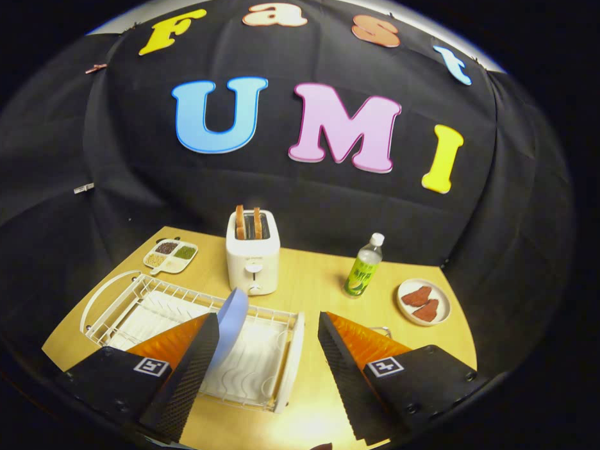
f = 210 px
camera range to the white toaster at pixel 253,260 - 42.5cm
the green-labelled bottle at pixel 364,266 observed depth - 47.5cm
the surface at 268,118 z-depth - 55.3cm
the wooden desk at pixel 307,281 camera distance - 57.6cm
